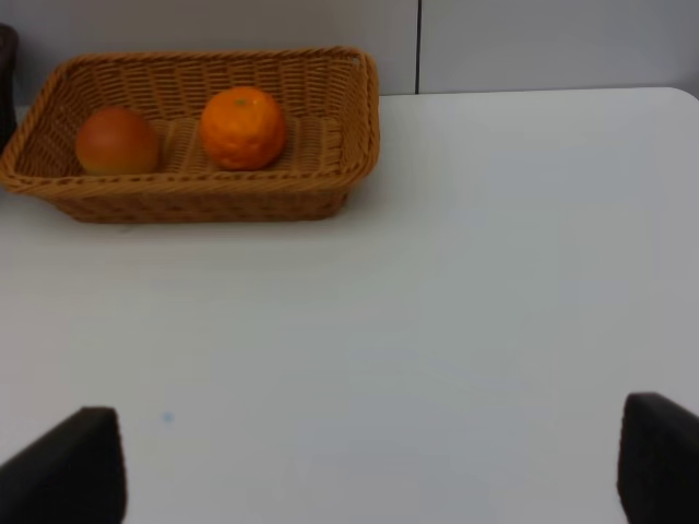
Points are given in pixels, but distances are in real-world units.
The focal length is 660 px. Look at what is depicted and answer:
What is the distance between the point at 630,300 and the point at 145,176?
365 millimetres

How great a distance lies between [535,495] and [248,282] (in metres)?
0.251

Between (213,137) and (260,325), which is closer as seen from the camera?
(260,325)

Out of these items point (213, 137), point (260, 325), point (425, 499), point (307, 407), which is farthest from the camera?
point (213, 137)

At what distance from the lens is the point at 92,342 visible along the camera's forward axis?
1.552 ft

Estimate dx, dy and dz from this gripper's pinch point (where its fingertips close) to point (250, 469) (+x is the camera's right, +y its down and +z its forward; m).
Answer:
(-0.063, 0.094, 0.282)

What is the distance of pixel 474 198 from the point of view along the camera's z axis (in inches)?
22.15

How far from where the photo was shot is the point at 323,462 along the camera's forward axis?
15.88 inches

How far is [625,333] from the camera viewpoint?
1.510 feet

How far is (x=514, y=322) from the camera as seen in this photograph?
1.544 feet

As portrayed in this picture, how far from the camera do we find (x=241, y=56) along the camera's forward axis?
60.8cm

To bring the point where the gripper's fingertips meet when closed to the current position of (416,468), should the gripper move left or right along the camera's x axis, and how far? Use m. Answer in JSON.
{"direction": "right", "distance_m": 0.036}

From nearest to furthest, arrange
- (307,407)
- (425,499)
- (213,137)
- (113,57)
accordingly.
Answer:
(425,499) → (307,407) → (213,137) → (113,57)

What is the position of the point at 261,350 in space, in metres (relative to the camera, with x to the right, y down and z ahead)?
(-0.063, 0.061, 0.462)

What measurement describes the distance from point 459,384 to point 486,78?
349 millimetres

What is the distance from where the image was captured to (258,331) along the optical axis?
47.4 centimetres

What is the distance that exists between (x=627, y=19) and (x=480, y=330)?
1.147 ft

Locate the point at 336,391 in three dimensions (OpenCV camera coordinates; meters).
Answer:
(-0.010, 0.084, 0.437)

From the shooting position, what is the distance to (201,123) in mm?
562

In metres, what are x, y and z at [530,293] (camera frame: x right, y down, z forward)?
(0.130, 0.022, 0.489)

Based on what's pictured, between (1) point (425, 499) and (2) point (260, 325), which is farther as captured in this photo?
(2) point (260, 325)

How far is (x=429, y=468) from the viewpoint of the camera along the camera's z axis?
39.8 centimetres

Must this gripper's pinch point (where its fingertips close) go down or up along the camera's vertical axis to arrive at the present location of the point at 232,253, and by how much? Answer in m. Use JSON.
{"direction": "up", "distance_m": 0.037}

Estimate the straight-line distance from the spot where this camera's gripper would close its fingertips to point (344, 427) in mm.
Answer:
308

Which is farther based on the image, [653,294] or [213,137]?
[213,137]

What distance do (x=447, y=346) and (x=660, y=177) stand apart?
261mm

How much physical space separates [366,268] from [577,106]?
11.44 inches
